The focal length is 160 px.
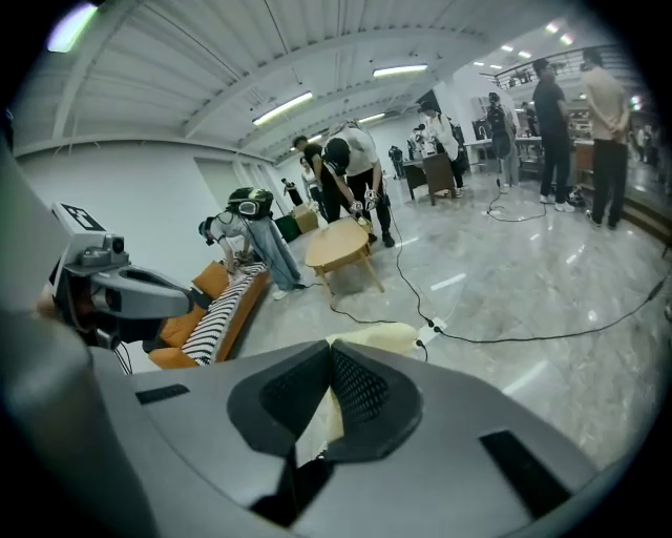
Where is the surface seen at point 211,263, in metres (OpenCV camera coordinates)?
(-1.590, -0.022, 1.781)

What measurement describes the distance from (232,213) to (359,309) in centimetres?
141.3

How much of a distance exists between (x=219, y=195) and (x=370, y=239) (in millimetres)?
2873

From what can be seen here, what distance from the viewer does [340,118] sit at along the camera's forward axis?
405.5 cm

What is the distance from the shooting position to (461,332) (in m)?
0.676

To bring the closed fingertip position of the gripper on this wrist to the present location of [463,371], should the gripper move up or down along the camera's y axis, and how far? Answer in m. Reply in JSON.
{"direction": "down", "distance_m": 0.440}

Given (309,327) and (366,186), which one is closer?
(309,327)

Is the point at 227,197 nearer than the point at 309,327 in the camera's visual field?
No

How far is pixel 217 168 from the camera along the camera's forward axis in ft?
8.640

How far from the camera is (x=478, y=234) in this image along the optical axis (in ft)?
3.948

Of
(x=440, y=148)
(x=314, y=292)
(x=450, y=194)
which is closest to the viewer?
(x=314, y=292)

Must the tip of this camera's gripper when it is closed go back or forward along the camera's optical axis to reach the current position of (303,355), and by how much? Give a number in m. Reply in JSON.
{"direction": "back", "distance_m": 0.019}

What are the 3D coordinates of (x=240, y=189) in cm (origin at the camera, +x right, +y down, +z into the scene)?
(-87.9, -71.9, 130.8)

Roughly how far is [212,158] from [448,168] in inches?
170.66

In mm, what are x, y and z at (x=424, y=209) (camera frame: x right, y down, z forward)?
(1435, -867, 2213)

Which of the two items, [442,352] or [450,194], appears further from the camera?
[450,194]

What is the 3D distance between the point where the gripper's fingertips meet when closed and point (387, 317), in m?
1.005

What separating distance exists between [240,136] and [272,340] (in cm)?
441.2

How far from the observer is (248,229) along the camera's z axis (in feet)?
4.468

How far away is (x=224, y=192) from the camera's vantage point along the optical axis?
2.660 metres

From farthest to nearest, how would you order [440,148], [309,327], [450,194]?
[450,194]
[440,148]
[309,327]

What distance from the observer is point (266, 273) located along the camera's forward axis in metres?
1.999

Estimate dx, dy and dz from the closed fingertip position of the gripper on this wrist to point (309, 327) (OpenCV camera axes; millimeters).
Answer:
(-186, 451, 1116)

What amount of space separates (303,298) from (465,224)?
1941mm

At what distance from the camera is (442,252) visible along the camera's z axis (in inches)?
49.61

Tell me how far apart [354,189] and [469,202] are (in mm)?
1732

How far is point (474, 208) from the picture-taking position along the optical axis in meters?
1.600
